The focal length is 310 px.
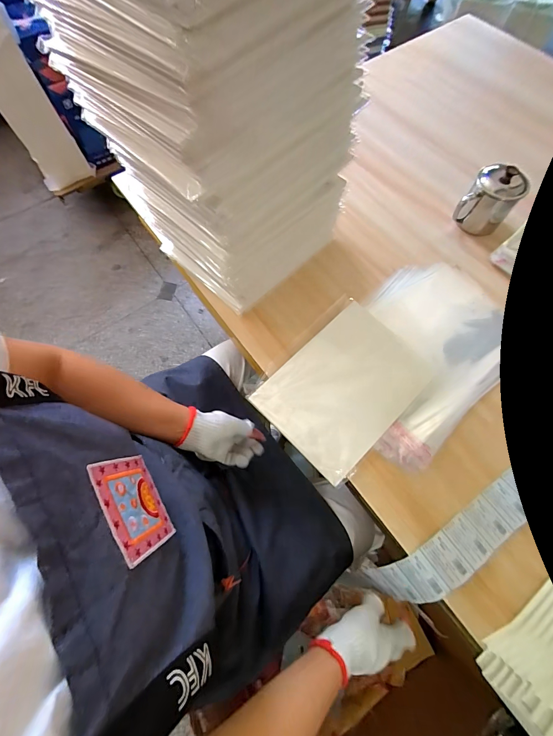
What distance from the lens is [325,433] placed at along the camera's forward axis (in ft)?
1.601

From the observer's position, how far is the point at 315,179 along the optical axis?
0.452 meters

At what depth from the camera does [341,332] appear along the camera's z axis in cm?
54.7

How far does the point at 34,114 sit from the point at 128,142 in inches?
54.86

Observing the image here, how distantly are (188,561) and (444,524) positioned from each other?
1.146 feet

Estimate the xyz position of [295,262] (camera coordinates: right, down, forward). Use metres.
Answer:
(0.035, -0.195, 0.578)

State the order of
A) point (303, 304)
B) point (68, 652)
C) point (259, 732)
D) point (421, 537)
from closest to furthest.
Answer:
1. point (68, 652)
2. point (259, 732)
3. point (421, 537)
4. point (303, 304)

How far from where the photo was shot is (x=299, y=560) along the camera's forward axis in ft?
1.525

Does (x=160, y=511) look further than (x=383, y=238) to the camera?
No

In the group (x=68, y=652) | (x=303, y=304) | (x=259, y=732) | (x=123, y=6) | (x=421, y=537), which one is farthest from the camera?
(x=303, y=304)

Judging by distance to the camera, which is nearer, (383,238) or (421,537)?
(421,537)

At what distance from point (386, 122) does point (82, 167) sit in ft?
4.434

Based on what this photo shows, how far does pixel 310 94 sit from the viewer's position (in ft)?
1.123

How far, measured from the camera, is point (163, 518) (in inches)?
11.39

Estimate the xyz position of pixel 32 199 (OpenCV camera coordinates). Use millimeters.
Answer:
(-1339, -926, 1720)

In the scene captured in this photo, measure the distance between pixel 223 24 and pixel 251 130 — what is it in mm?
97

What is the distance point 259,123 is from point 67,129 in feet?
5.257

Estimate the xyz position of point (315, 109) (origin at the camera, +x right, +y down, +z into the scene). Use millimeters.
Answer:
(44, -294, 356)

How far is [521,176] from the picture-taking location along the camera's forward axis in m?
0.564

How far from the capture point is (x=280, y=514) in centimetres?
50.6

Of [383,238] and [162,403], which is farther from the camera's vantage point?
[383,238]

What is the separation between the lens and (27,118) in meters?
1.224

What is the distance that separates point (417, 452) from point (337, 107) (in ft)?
1.556
